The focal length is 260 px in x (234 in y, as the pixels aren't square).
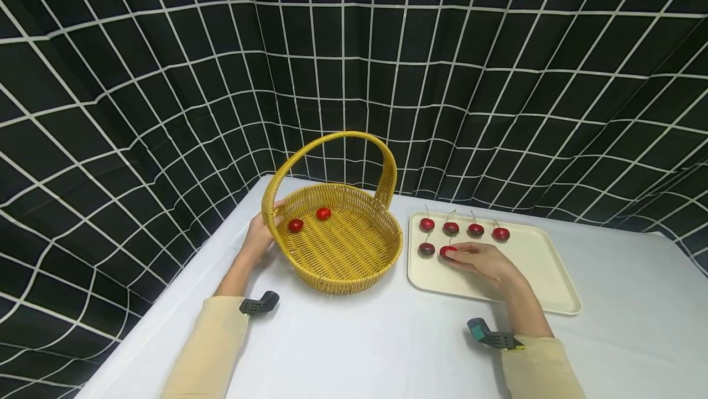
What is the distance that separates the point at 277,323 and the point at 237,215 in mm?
298

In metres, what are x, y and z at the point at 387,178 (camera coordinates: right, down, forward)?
(0.075, -0.045, 0.503)

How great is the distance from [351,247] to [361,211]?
10.3 cm

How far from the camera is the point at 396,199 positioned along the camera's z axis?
68.3cm

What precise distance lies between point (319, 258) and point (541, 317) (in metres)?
0.367

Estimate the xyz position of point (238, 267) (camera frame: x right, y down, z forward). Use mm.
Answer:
(-178, 123, 426)

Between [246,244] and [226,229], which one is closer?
[246,244]

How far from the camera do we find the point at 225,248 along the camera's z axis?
1.808 ft

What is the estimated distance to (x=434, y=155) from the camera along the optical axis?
1.985 feet

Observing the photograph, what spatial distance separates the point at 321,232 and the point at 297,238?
0.054 meters

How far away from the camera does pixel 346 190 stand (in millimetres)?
596

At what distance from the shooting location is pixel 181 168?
0.558m

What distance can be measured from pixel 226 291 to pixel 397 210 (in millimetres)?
411

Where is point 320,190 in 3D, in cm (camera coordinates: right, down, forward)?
(-6.4, -2.2, 60.6)

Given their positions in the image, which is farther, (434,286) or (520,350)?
(434,286)

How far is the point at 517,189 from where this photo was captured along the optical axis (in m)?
0.614

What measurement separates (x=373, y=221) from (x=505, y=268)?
26.5 cm

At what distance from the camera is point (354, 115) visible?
0.572 metres

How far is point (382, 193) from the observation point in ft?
1.748

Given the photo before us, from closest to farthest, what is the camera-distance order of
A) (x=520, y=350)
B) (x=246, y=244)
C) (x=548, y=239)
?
1. (x=520, y=350)
2. (x=246, y=244)
3. (x=548, y=239)

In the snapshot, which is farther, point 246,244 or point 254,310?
point 246,244

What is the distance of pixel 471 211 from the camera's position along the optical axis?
2.000 feet

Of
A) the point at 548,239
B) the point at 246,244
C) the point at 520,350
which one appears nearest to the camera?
the point at 520,350
